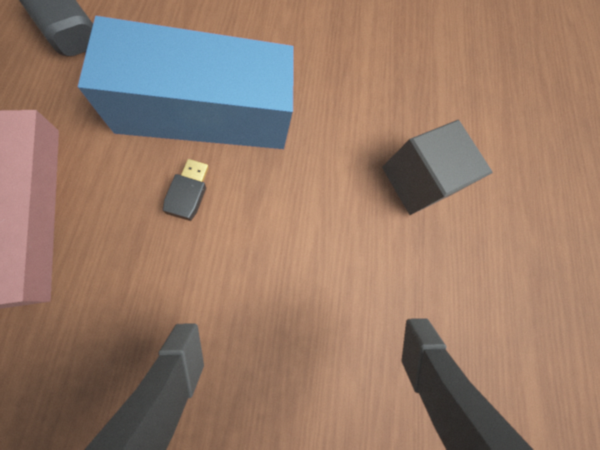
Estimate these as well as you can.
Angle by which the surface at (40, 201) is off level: 90°
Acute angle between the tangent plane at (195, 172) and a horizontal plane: 0°
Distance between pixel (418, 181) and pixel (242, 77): 4.6 in
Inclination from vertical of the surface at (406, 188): 0°
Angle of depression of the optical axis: 72°
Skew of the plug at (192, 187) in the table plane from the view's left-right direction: 76°
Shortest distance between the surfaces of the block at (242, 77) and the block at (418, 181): 2.7 in
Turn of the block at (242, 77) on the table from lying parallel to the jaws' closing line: 1°
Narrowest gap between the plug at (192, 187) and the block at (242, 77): 0.6 in
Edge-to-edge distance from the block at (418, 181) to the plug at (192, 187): 4.5 in
